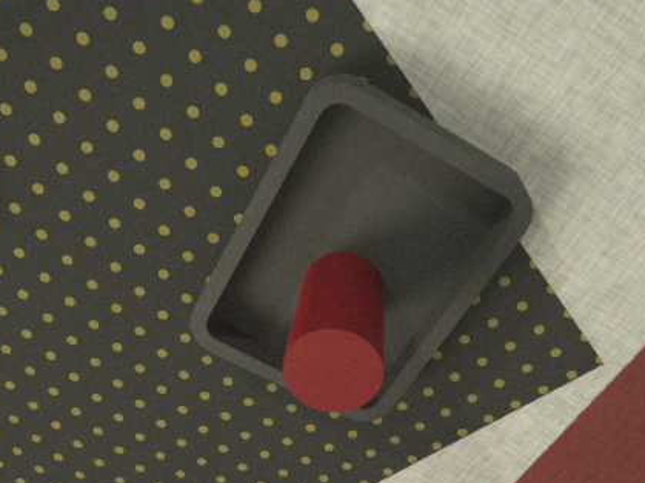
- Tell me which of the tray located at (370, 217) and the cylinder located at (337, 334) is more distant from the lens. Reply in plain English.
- Of the tray located at (370, 217) and the cylinder located at (337, 334), the one sitting further away is the tray.
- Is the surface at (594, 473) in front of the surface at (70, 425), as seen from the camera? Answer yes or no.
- no
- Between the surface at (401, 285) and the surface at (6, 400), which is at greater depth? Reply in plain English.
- Checking the surface at (401, 285) against the surface at (6, 400), the farther from the camera turns out to be the surface at (6, 400).
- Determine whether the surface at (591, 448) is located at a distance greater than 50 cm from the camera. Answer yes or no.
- yes
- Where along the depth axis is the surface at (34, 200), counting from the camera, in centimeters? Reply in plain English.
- Along the camera's viewing axis, the surface at (34, 200) is 27.7 cm out.
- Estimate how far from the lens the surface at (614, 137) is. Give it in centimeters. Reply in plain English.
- Looking through the camera, the surface at (614, 137) is about 24.7 cm away.
